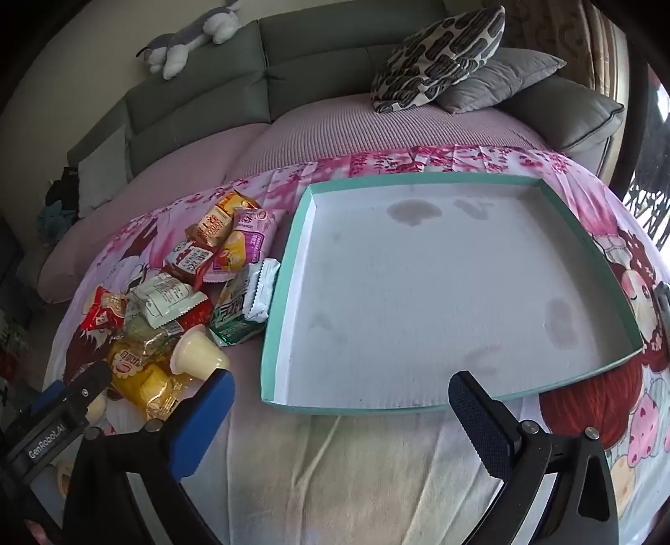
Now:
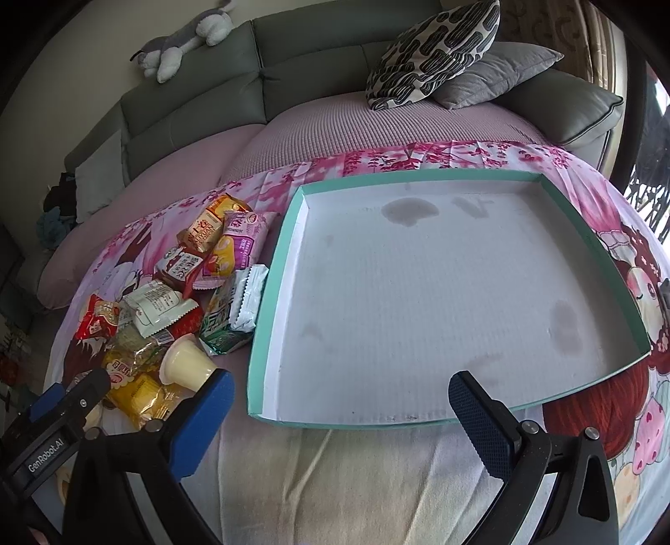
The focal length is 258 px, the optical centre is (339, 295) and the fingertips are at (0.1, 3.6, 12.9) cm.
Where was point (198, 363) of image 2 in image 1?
[209, 353]
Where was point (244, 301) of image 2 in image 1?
[257, 292]
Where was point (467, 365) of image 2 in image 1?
[467, 356]
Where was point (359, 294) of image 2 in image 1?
[366, 288]
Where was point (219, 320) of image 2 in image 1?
[231, 312]
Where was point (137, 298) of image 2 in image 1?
[147, 290]
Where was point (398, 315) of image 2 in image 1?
[403, 307]
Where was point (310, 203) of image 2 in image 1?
[318, 202]
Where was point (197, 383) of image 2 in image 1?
[206, 374]
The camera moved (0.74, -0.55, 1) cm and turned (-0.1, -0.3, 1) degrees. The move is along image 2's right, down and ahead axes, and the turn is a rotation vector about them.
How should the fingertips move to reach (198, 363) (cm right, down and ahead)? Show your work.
Match in image 1: (209, 353)
Lens distortion: too large to triangulate
Depth ≈ 16.5 cm
Right of the camera ≈ -10.4 cm
Down from the camera ≈ 5.0 cm
From the fingertips = (right, down, depth) - fingertips = (-10.4, 5.0, 16.5) - (0.1, 3.6, 12.9) = (-10.5, 1.4, 3.6) cm
Between the fingers? no
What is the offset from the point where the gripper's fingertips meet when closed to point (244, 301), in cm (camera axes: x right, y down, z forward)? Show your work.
Match in image 1: (257, 292)
Lens distortion: too large to triangulate
Depth ≈ 16.2 cm
Right of the camera ≈ -6.3 cm
Down from the camera ≈ 0.3 cm
From the fingertips = (right, down, depth) - fingertips = (-6.3, 0.3, 16.2) - (0.1, 3.6, 12.9) = (-6.4, -3.3, 3.3) cm
Between the fingers? no
